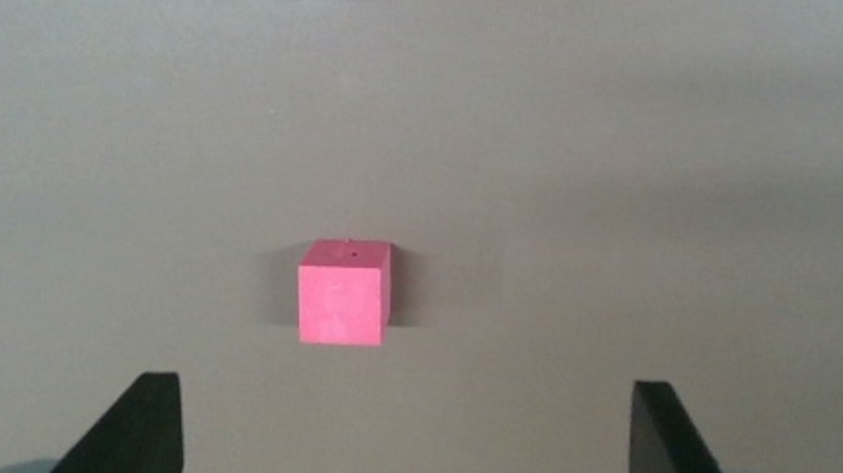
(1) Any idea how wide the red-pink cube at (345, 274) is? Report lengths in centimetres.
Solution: I'd estimate 6.4 centimetres.
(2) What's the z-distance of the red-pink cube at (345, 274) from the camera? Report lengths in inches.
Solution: The red-pink cube at (345, 274) sits about 21.4 inches away.
